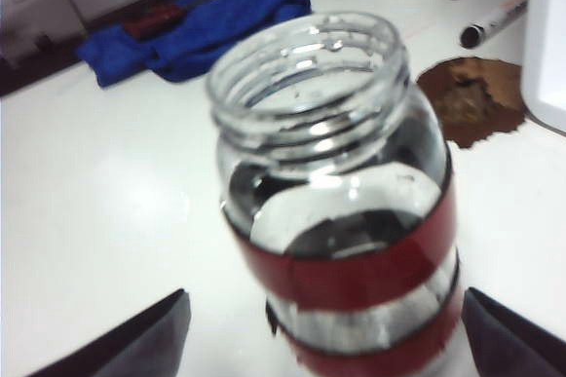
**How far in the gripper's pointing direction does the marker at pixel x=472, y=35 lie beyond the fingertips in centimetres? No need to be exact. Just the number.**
29

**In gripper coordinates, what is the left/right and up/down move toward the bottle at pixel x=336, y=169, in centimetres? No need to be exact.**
right by 1, then up by 4

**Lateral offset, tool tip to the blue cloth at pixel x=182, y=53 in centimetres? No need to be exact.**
left by 12

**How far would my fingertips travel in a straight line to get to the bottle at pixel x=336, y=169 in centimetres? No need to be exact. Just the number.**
4

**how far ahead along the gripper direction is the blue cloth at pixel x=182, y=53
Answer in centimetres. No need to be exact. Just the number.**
33

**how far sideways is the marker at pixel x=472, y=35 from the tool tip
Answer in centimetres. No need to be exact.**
right by 12

